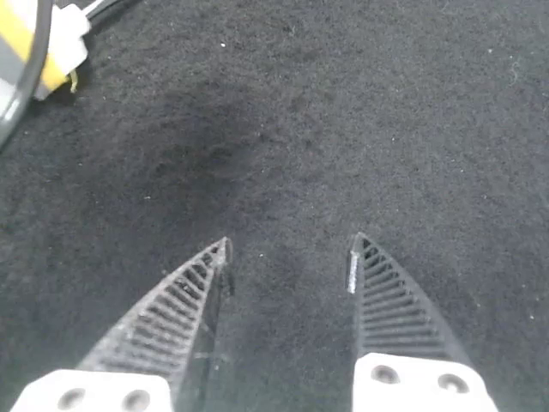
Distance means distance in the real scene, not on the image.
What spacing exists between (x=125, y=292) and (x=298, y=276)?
6.4 centimetres

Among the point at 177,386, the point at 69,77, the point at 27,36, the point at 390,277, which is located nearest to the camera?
the point at 177,386

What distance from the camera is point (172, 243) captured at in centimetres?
14.9

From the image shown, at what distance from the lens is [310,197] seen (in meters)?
0.157

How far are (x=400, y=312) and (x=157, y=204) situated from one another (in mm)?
98

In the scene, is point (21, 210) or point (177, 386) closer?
point (177, 386)

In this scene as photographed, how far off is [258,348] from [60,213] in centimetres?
9.0

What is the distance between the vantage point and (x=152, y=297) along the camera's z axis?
9.8 cm

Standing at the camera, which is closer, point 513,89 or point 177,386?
point 177,386

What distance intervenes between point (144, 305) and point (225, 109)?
95 millimetres

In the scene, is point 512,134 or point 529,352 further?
point 512,134

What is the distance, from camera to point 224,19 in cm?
17.7

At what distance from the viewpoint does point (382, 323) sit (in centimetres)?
9.4

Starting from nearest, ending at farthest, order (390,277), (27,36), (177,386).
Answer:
(177,386) < (390,277) < (27,36)

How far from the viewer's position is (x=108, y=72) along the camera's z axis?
166mm

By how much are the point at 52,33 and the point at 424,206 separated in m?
0.164

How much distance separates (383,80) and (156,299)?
135mm

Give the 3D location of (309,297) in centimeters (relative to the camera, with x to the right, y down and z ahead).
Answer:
(1.5, 3.6, 14.6)

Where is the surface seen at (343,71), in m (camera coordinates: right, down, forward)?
(0.033, -0.057, 0.174)

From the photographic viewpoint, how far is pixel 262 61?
17.2cm

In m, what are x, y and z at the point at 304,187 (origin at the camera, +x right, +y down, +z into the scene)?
(0.014, -0.005, 0.158)

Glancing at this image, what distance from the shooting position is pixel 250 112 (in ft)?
0.542

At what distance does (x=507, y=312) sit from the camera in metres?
0.150
